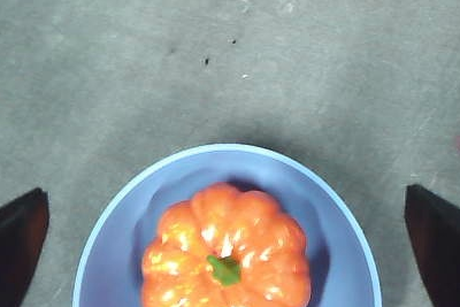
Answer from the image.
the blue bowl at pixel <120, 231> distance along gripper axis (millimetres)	107
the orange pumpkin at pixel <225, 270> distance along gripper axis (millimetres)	74
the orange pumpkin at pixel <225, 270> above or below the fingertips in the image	below
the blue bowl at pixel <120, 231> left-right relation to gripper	left
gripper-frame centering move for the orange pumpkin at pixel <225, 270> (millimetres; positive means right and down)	(-1, 85)
